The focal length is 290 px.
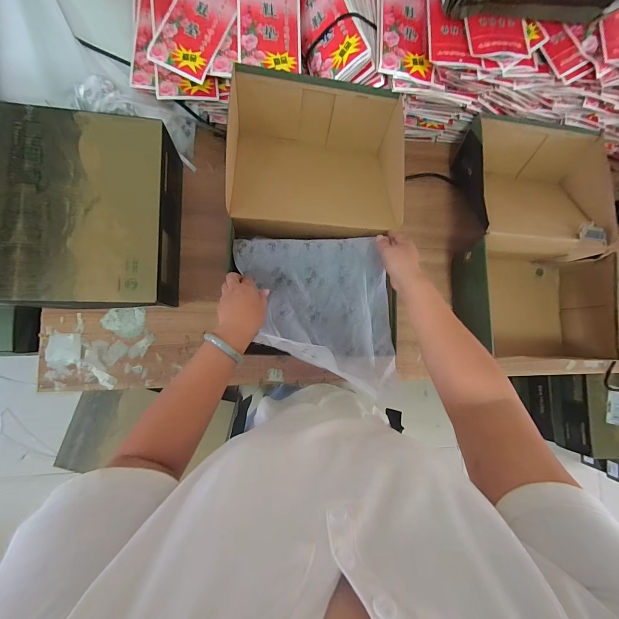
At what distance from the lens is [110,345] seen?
603 mm

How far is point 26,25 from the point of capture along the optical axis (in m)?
0.58

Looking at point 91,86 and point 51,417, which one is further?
point 51,417

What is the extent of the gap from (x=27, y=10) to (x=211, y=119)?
358 mm

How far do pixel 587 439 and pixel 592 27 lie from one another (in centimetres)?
116.1

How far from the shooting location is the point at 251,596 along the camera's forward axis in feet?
0.52

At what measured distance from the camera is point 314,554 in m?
0.17

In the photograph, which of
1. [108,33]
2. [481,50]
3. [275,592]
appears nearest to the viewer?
[275,592]

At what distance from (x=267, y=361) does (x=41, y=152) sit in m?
0.53

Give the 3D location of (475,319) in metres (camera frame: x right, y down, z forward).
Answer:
(0.363, 0.023, 0.625)

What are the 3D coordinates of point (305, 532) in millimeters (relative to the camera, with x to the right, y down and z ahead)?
(-3, 146, 187)

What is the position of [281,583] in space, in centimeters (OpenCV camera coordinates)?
(-1.6, 15.6, 16.2)

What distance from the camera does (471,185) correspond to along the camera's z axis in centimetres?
67.1

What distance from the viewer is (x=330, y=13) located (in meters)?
0.56

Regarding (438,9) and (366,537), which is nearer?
(366,537)

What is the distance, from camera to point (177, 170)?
0.61m

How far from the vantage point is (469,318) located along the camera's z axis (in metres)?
0.65

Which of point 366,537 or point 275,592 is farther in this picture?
point 366,537

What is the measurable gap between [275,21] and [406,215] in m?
0.48

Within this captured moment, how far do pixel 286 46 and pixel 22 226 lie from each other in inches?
22.36

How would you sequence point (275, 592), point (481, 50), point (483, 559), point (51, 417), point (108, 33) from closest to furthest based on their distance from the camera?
point (275, 592)
point (483, 559)
point (481, 50)
point (108, 33)
point (51, 417)

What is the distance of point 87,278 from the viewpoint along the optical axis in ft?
1.60

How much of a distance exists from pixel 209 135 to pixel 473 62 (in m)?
0.55
